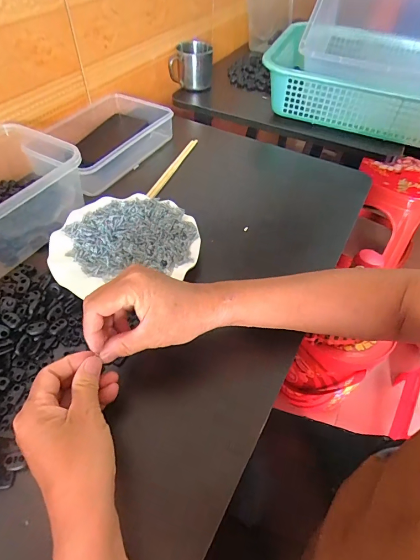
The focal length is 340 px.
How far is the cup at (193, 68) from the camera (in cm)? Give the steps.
Opposite edges: (194, 39), (194, 91)
True size ≈ 12.3 cm
Size in pixels = 91 - 39 = 52 px
Depth = focal length × true size / size in pixels = 340 × 12.3 / 52 = 80.4 cm
